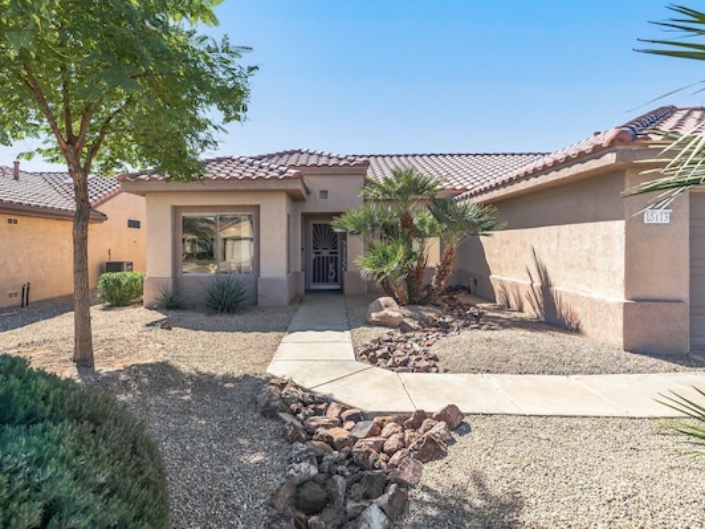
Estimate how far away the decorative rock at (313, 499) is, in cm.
332.2
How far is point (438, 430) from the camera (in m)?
4.246
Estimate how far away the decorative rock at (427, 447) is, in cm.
398.0
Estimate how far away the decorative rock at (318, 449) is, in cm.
403.9
